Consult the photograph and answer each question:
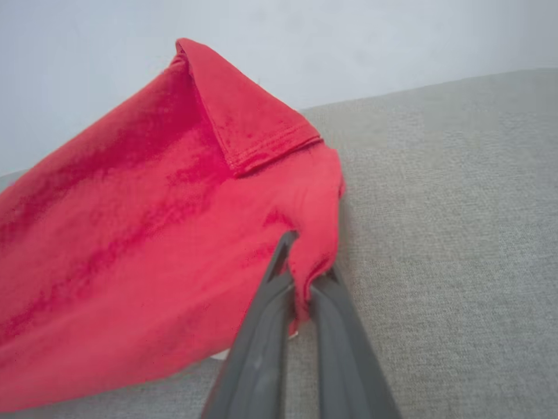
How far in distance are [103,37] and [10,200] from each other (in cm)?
41.2

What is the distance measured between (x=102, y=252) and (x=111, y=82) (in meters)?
0.451

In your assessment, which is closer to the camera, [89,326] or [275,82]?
[89,326]

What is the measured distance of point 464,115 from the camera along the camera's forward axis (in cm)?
24.9

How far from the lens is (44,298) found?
0.592 ft

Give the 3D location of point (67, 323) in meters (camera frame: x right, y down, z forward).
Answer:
(-0.117, 0.064, 0.168)

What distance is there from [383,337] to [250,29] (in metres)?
0.472

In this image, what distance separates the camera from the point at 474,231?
6.16 inches

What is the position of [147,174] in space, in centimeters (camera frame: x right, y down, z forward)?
(-9.9, -2.6, 22.7)

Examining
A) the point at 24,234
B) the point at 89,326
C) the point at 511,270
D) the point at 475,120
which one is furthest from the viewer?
the point at 475,120

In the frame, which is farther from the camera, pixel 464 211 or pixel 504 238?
pixel 464 211

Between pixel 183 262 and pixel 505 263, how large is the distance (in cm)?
18.3

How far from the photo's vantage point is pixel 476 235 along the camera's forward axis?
15.4cm

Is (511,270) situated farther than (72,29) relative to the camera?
No

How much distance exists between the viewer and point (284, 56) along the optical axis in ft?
1.517

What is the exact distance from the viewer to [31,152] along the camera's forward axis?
650 mm

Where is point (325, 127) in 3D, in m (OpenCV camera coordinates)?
(0.048, -0.086, 0.293)

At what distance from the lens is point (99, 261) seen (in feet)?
0.641

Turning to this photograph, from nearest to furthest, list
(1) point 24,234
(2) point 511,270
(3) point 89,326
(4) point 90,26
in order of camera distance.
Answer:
(2) point 511,270, (3) point 89,326, (1) point 24,234, (4) point 90,26

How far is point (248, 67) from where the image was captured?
483 millimetres

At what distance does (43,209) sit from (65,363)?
106mm

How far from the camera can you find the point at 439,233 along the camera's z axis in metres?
0.162

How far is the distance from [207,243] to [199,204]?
42mm
